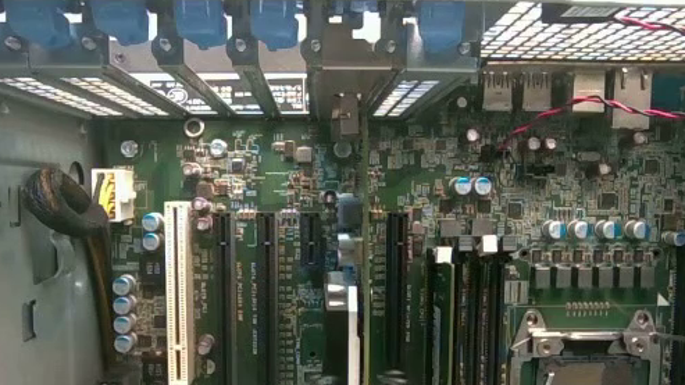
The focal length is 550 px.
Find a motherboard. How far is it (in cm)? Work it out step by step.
Location: (481, 260)
Opposite edges: (117, 349), (678, 295)
Size in pixels = sqrt((678 - 117)^2 + (349 - 295)^2) = 564 px
Physical size ≈ 27.4 cm
Depth = focal length * physical size / size in pixels = 550 * 27.4 / 564 = 26.7 cm
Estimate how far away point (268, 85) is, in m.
0.18
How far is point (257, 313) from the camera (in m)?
0.26
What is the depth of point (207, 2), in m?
0.13
